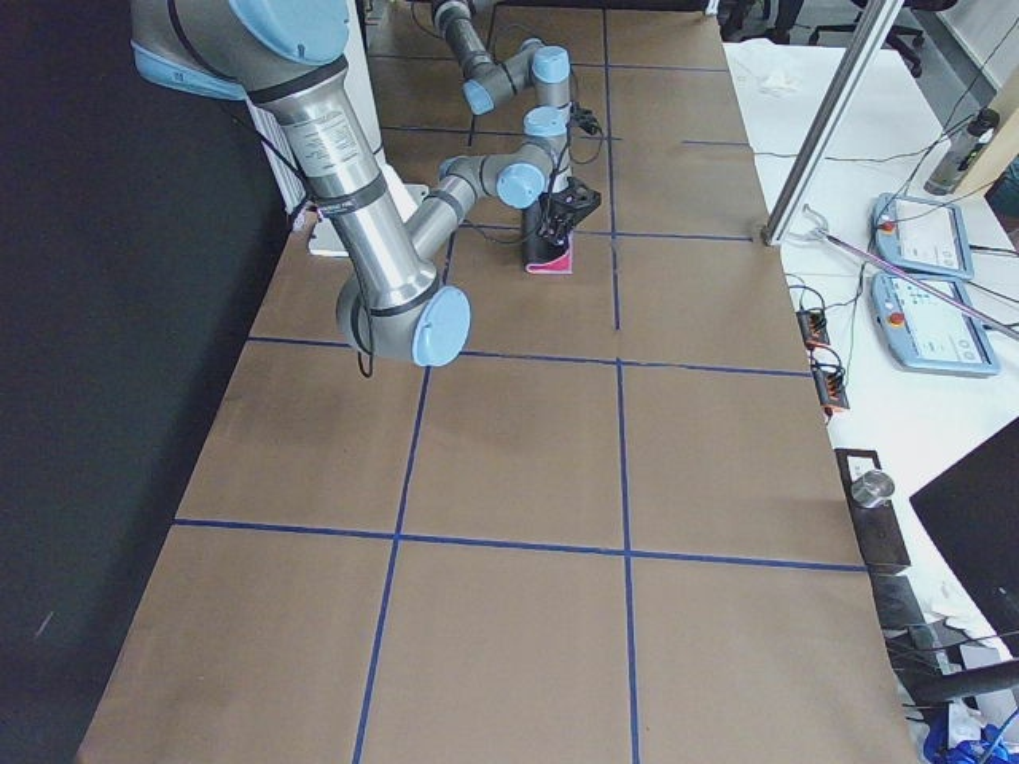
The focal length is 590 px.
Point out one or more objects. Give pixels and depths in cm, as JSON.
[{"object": "black office chair", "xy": [897, 32], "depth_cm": 100.4}, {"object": "small metal cup", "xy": [871, 489], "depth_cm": 107.7}, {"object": "crumpled white tissue", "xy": [776, 85], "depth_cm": 203.9}, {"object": "grabber reach tool", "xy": [817, 225], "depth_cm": 162.2}, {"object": "dark drink bottle", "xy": [983, 121], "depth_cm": 156.7}, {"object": "black monitor", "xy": [972, 506], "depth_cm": 88.0}]
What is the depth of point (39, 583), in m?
0.862
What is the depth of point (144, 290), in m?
1.033
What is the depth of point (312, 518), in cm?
103.8
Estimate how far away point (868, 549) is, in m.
1.031
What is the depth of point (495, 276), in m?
1.381
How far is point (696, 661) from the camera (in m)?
0.909
